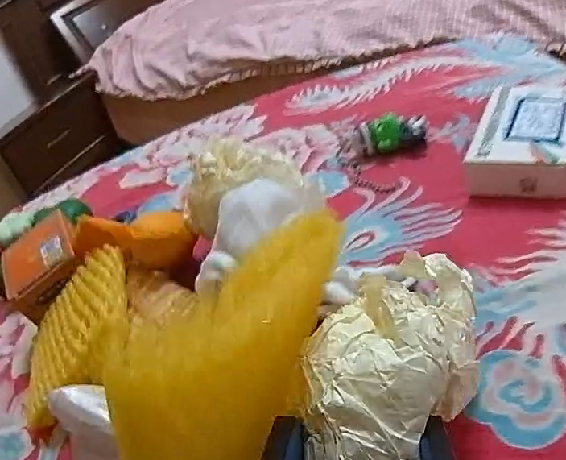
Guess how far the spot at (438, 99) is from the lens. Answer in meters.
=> 0.320 meters
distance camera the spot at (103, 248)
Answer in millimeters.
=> 225 millimeters
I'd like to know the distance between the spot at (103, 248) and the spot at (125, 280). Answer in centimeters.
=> 2.2 centimeters
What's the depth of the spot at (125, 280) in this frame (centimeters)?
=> 21.6 centimeters
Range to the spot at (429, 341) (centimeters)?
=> 11.5 centimeters
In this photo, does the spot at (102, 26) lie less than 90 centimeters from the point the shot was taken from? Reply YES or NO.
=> NO
